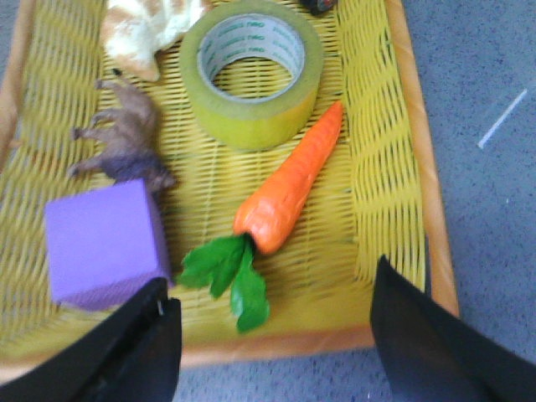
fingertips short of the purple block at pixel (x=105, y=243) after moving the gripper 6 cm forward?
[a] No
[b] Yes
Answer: [b]
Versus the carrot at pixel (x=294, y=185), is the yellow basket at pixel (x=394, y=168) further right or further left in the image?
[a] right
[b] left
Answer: [a]
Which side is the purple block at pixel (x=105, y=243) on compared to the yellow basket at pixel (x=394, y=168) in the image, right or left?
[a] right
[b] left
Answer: [b]
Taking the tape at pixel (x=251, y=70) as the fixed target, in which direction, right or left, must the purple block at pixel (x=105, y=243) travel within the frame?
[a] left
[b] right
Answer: [b]
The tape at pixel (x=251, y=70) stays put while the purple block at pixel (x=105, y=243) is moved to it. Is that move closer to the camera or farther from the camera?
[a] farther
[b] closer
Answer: [a]
